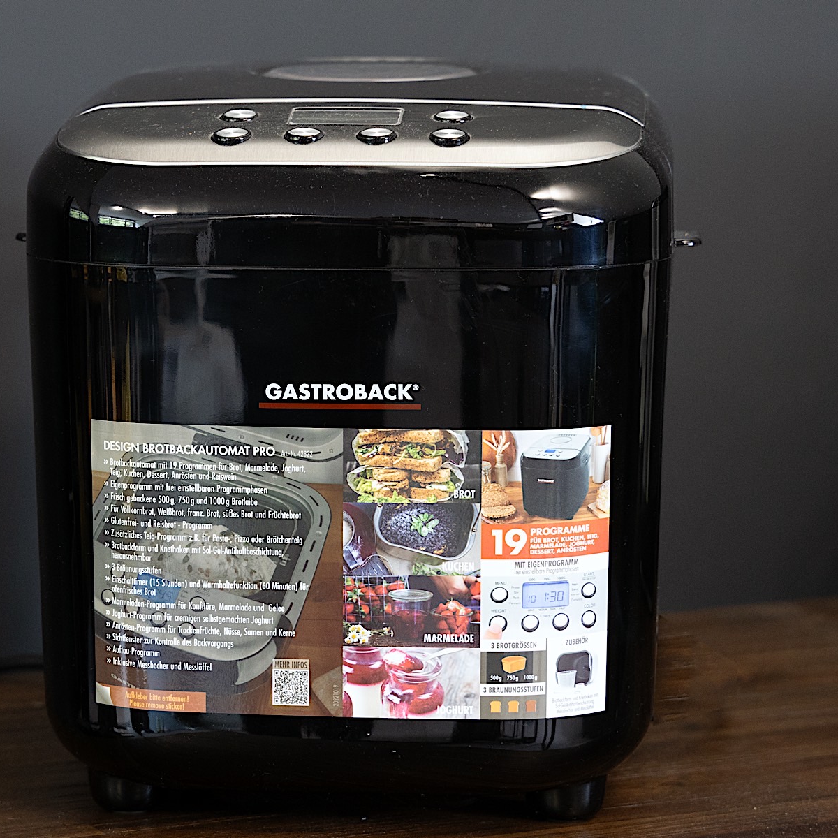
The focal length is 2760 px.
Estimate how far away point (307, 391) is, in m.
1.111
